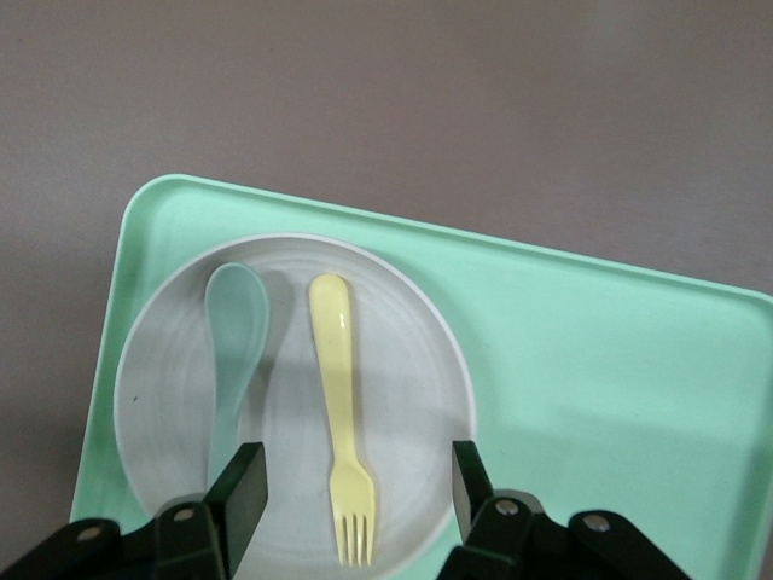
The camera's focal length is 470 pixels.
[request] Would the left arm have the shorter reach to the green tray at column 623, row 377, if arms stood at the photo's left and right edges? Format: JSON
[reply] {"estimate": "no"}
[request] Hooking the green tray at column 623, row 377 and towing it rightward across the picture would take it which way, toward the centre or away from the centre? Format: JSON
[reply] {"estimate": "away from the centre"}
